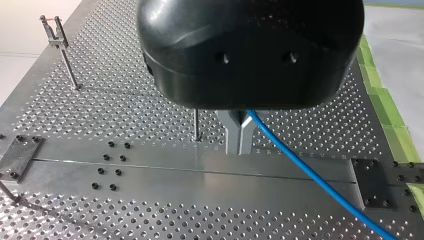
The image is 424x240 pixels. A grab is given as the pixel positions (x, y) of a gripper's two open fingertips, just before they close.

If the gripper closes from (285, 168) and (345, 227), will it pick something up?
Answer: Yes

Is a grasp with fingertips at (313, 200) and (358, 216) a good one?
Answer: No

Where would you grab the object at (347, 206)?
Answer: [[316, 221], [348, 191]]

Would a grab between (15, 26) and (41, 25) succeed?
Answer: No

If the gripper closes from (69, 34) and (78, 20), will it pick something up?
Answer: No

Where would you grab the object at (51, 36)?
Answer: [[41, 29], [67, 29]]

